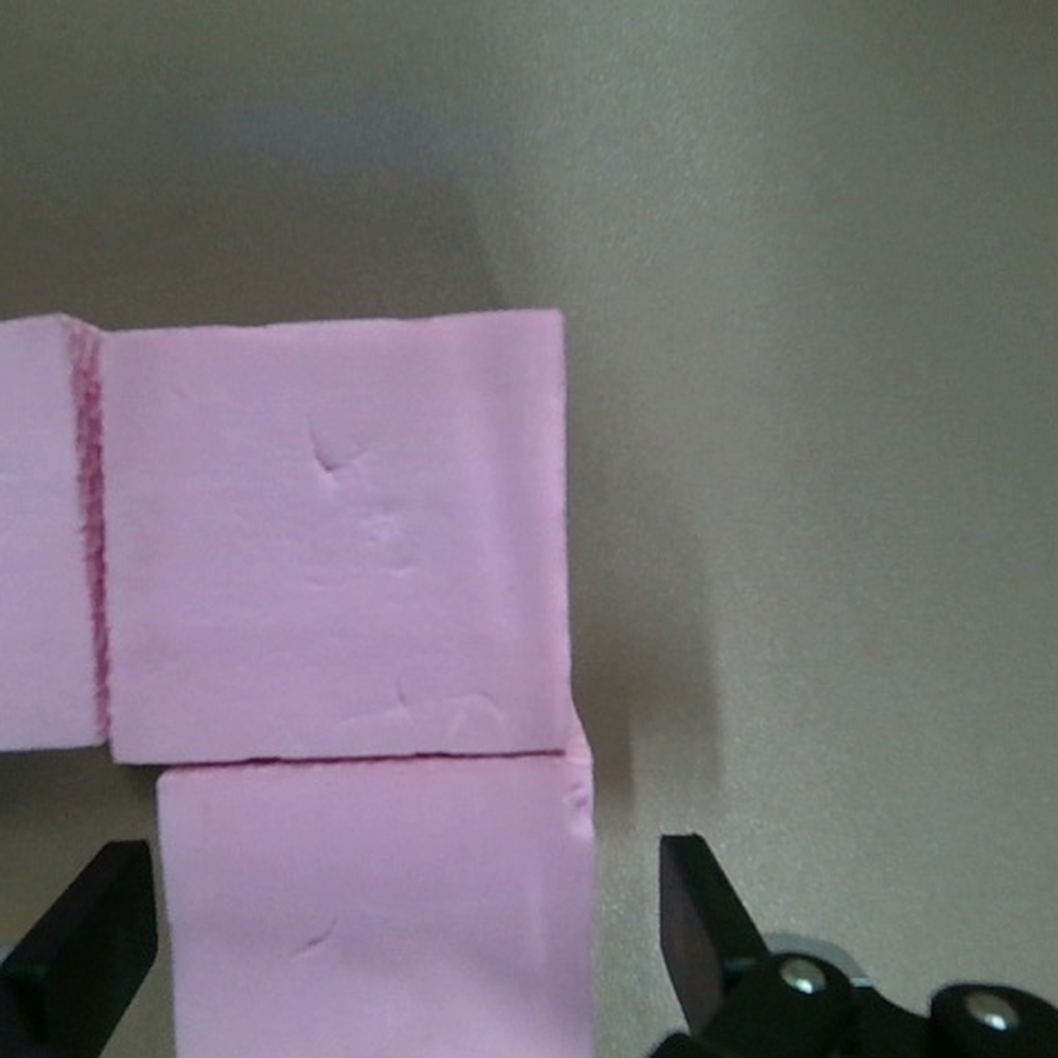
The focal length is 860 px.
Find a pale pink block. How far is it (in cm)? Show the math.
Position in the image: (378, 912)
Opposite edges: (167, 910), (590, 910)
Span in pixels = 590 - 167 = 423 px
True span ~ 5.7 cm
Depth = focal length * true span / span in pixels = 860 * 5.7 / 423 = 11.6 cm
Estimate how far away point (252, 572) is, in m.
0.12
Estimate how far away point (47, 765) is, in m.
0.18
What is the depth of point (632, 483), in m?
0.17
